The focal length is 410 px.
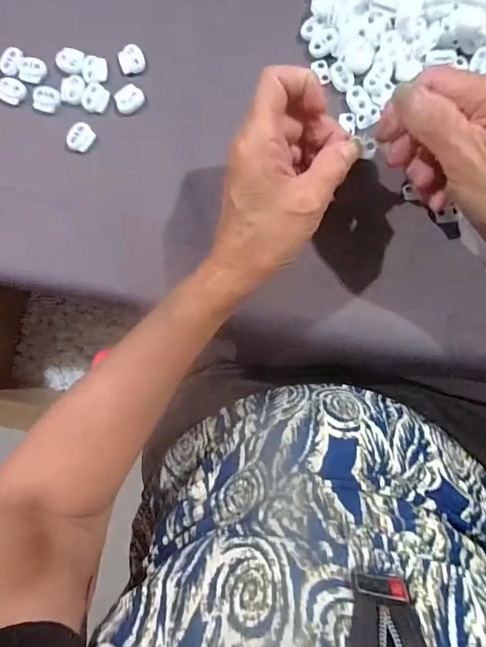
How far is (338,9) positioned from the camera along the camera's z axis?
30.1 centimetres

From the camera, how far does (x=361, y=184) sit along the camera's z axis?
0.306 m

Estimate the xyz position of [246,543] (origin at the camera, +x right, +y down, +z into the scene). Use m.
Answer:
(0.002, 0.121, 0.227)

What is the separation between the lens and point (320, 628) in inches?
7.24

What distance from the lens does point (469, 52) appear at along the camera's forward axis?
30.5 cm

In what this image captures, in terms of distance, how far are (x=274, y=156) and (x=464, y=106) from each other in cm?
10.8

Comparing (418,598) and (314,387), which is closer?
(418,598)

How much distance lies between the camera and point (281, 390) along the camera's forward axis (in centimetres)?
36.8

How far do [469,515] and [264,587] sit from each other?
6.54 inches

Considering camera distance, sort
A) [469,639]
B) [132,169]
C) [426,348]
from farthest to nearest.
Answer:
[132,169], [426,348], [469,639]

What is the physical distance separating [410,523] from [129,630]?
16.5cm

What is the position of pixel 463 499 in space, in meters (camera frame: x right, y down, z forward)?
(0.153, 0.122, 0.285)

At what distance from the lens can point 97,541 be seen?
304 millimetres

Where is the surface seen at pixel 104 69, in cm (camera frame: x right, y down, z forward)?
(-11.0, -20.2, 32.8)

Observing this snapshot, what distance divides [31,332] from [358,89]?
76.3 centimetres

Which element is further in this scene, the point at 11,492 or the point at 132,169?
the point at 132,169

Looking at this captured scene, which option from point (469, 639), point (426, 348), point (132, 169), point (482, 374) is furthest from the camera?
point (132, 169)

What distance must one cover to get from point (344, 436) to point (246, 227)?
0.167 metres

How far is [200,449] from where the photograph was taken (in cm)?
34.9

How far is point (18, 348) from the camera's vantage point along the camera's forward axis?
829 mm

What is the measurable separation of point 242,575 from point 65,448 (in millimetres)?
136

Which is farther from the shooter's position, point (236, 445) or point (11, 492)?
point (236, 445)

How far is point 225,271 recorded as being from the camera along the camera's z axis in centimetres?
24.5
